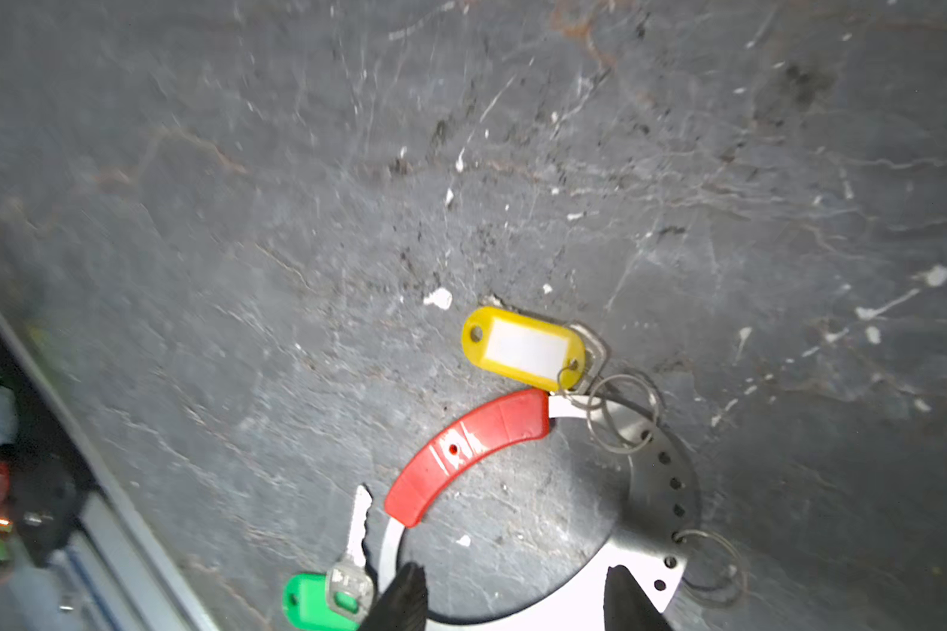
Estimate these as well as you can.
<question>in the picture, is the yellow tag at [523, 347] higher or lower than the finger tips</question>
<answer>higher</answer>
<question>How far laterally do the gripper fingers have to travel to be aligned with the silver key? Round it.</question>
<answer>7 cm to the left</answer>
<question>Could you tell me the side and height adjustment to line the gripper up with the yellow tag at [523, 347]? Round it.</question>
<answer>0 cm to the right, then 2 cm up</answer>
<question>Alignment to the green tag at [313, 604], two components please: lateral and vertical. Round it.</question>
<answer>9 cm to the left, then 9 cm down</answer>
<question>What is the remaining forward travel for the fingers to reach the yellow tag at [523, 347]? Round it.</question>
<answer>7 cm</answer>
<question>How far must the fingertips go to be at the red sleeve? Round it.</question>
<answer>6 cm</answer>
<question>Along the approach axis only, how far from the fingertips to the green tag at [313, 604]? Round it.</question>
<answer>5 cm</answer>
